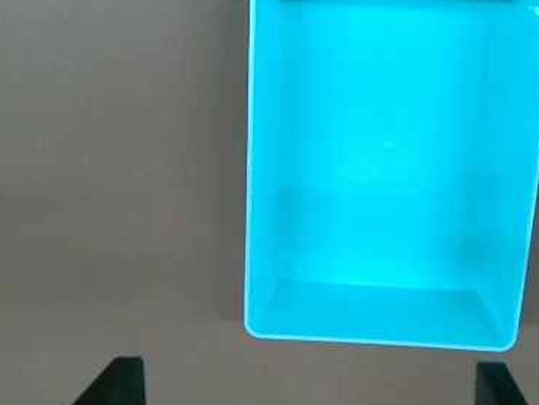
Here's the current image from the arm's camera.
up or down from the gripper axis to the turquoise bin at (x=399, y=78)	Up.
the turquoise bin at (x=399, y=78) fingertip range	40.1 cm.
